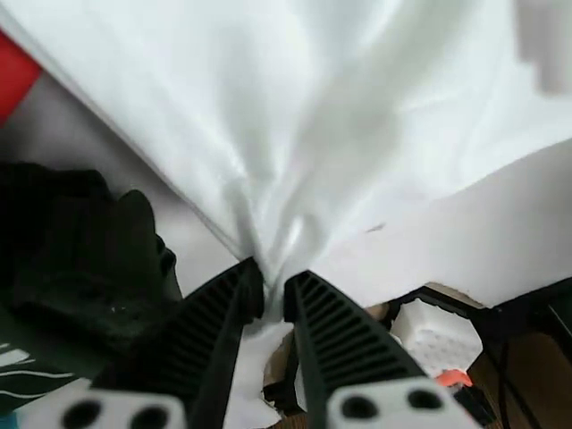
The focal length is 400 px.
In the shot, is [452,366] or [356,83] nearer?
[356,83]

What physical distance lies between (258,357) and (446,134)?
0.503ft

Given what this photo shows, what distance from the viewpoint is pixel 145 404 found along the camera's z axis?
0.072 metres

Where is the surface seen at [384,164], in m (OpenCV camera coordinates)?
(0.032, -0.016, 0.131)

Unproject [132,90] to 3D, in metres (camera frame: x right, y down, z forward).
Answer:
(-0.042, -0.034, 0.111)

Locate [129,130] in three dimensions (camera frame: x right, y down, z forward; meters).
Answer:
(-0.045, -0.024, 0.115)

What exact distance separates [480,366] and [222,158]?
0.732 feet

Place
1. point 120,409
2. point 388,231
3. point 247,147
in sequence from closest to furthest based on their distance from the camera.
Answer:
point 120,409
point 247,147
point 388,231

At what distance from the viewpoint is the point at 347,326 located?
9.8 cm

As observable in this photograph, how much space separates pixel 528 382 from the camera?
245 mm

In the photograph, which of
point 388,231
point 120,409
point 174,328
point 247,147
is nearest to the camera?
point 120,409

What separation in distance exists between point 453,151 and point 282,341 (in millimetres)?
133

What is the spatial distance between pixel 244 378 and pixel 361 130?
16.9cm

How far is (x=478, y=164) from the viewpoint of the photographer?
0.482ft

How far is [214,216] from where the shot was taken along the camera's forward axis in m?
0.129

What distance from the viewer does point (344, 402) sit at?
0.075 m

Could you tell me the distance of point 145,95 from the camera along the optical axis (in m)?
0.112

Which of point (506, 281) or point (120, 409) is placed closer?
point (120, 409)

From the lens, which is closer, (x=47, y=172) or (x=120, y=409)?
(x=120, y=409)

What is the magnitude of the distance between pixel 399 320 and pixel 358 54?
0.141m

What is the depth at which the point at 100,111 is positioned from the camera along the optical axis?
113 mm

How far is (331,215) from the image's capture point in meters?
0.134

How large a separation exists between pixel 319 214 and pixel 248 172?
0.089ft
